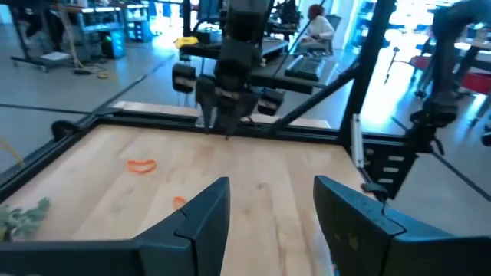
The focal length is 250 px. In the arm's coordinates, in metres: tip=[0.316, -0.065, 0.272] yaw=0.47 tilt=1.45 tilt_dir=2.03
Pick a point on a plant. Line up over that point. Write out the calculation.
Plant: pixel (19, 223)
Going straight down, the gripper lands: below the picture
Error right in the picture ≈ -0.314 m
Error up in the picture ≈ 0.173 m
Picture right, in the arm's axes = (cos(yaw), sin(yaw)) = (cos(0.47), sin(0.47)) = (0.892, 0.453)
Picture up, in the arm's axes = (-sin(yaw), cos(yaw)) = (-0.453, 0.892)
Move = error right × picture right + error up × picture up = -0.314 × (0.892, 0.453) + 0.173 × (-0.453, 0.892) = (-0.358, 0.012) m
New position = tip + move = (0.316, -0.065) + (-0.358, 0.012) = (-0.042, -0.053) m
Length of the move = √((-0.358)² + 0.012²) = 0.358 m
Lined up before the move (within 0.02 m)? 0.358 ≥ 0.02, so no
